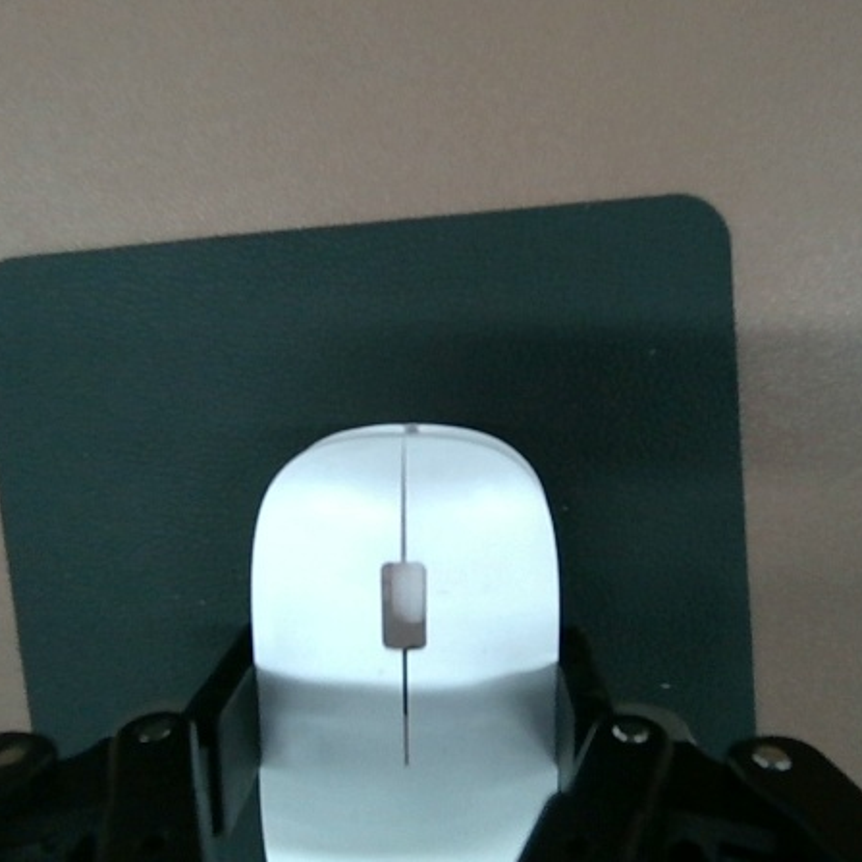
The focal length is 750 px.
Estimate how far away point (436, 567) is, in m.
0.145
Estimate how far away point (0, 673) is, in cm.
16.9
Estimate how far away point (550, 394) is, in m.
0.162
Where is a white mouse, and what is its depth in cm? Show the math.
Location: (407, 583)
Edges: (255, 643), (558, 643)
Span in the image = 558 - 255 = 303 px
True span ~ 5.8 cm
Depth = focal length * true span / span in the image = 750 * 5.8 / 303 = 14.4 cm
